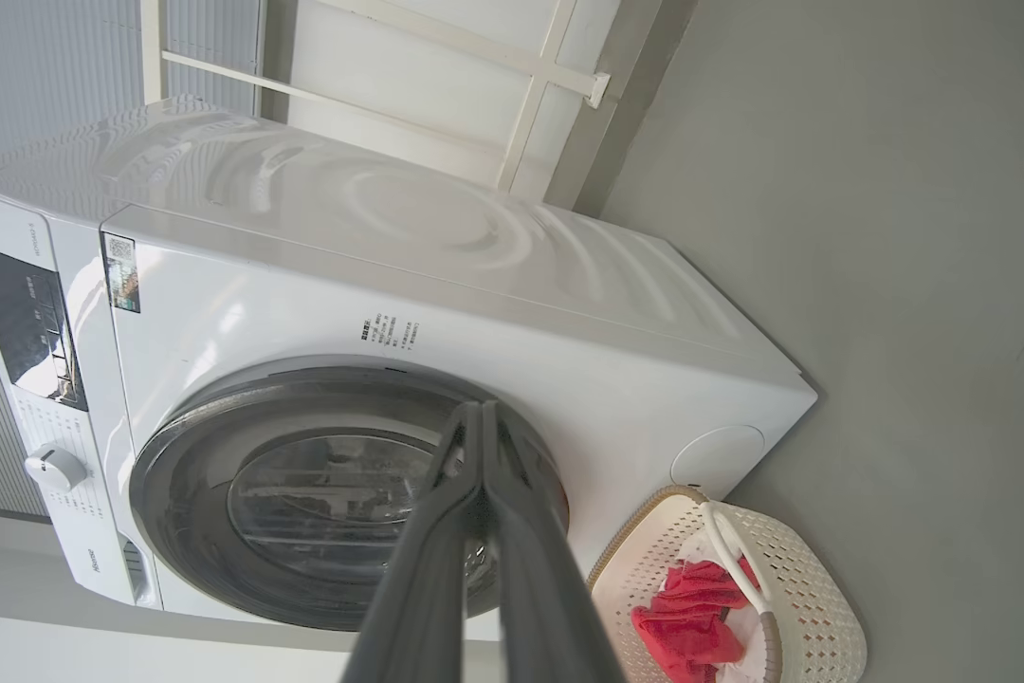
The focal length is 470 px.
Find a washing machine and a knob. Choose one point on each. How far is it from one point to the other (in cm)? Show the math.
Washing machine: at (524, 313), depth ≈ 44.7 cm
Knob: at (55, 470), depth ≈ 45.2 cm
Gap in the image plane ≈ 48.8 cm
Depth gap = 45.2 - 44.7 = 0.5 cm
Total distance = √(gap in the image plane² + depth gap²) = √(48.8² + 0.5²) = 48.8 cm
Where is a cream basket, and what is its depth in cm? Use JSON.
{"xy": [818, 608], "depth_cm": 39.4}
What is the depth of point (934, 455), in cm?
39.9
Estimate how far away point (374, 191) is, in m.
0.599
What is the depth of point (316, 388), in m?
0.405
